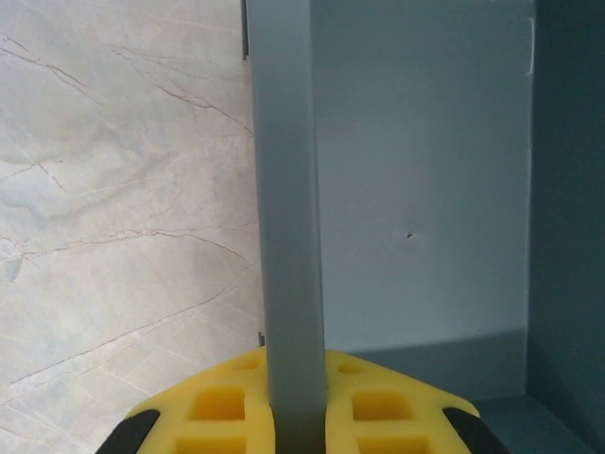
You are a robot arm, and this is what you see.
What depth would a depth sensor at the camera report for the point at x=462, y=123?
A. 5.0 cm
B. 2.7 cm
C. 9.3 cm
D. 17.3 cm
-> D. 17.3 cm
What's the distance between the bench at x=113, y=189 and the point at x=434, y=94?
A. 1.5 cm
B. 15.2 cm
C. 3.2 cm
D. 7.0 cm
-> B. 15.2 cm
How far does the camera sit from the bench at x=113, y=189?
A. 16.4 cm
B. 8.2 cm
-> A. 16.4 cm
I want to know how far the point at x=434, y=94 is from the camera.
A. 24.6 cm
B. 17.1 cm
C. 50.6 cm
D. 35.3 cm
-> B. 17.1 cm
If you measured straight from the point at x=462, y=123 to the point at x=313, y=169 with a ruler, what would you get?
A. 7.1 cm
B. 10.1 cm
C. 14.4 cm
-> C. 14.4 cm
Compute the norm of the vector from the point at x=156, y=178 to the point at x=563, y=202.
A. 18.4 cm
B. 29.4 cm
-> A. 18.4 cm
